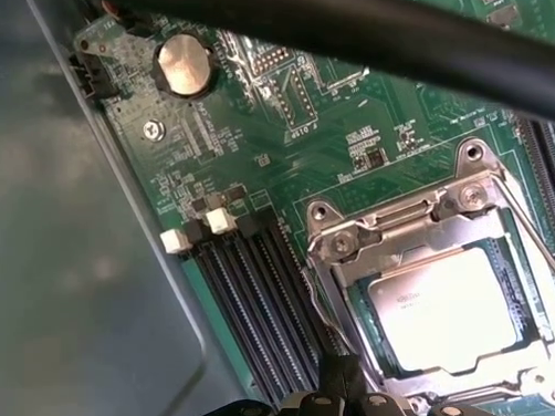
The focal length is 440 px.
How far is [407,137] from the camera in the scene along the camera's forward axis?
0.474ft

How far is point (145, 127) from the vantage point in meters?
0.170

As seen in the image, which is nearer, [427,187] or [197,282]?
[427,187]

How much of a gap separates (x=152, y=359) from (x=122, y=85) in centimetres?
10.1

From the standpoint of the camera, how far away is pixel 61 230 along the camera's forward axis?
138mm

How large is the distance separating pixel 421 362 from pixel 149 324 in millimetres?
99

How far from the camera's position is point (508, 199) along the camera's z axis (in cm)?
13.3

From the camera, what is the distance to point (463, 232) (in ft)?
0.453

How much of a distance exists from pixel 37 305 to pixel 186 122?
81 mm

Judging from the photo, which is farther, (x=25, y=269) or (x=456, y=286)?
(x=456, y=286)

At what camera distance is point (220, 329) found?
0.181 meters

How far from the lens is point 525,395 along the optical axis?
0.150m

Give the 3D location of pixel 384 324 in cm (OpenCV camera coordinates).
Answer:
(3.9, 4.2, 15.3)

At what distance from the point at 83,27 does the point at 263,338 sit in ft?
0.464

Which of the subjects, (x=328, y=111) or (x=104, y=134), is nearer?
(x=328, y=111)

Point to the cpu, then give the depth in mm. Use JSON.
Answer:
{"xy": [451, 308], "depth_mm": 144}

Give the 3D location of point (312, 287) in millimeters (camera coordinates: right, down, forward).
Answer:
(13, 30, 164)

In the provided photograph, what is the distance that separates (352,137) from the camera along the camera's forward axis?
0.491ft

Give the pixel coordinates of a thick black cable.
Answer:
(396, 29)
